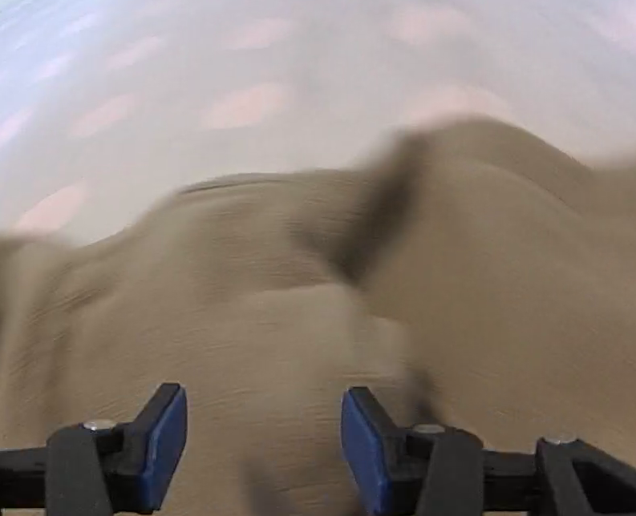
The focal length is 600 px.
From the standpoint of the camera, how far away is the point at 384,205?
0.928ft

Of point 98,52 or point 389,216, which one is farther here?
point 98,52

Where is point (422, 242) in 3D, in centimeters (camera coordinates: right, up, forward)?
(4.7, 0.7, 26.8)

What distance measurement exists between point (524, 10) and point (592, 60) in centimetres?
10.5

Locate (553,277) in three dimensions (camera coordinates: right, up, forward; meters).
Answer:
(0.097, -0.008, 0.234)

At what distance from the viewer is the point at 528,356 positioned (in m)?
0.219

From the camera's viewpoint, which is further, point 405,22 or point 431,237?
point 405,22

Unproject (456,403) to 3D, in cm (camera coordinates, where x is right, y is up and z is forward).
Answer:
(5.3, -5.5, 21.9)

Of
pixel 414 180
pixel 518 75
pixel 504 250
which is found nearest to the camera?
pixel 504 250

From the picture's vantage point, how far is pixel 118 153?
50.5cm

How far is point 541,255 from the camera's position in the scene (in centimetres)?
24.3

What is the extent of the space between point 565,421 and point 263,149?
0.301 meters

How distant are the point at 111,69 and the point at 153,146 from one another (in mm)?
238

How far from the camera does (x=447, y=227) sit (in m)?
0.267

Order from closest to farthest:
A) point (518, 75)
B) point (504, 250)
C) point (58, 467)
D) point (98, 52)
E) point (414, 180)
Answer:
point (58, 467)
point (504, 250)
point (414, 180)
point (518, 75)
point (98, 52)

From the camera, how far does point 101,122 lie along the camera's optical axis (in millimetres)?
563

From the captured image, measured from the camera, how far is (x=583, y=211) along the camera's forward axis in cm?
27.3

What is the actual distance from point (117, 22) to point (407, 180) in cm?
67.2

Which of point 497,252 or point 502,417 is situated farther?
point 497,252

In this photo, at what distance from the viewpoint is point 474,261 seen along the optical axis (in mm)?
251

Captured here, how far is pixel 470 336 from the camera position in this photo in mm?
233

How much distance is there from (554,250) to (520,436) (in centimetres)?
8.5

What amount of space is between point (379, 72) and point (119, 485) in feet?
1.387
